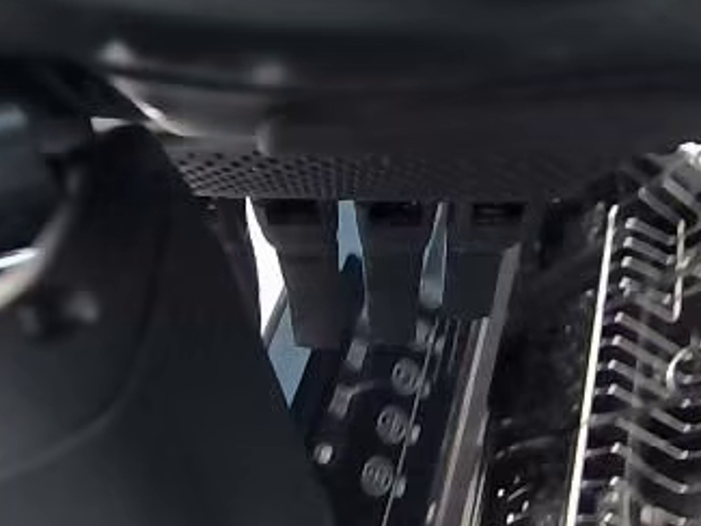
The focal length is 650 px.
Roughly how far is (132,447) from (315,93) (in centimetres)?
3.4

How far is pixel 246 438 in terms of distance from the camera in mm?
68

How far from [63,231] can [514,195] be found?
0.057 metres

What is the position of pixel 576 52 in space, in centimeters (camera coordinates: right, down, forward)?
(1.9, -1.8, 5.4)

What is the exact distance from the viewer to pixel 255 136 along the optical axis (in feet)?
0.218

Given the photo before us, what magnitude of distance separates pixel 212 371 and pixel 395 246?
0.258ft

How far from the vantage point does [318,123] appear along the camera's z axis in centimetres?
6.3

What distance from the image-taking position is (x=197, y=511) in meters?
0.061

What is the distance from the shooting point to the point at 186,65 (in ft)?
0.179

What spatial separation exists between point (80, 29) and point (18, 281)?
0.064 feet

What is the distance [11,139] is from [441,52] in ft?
0.112

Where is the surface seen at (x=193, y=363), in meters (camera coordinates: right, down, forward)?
(-0.015, 0.009, 0.061)

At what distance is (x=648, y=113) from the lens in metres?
0.062

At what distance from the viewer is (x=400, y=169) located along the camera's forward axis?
0.257 ft

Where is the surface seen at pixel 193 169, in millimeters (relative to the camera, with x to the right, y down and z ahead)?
(-20, -12, 85)

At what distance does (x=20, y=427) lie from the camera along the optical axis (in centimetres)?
5.1

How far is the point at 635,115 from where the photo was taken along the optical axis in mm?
62
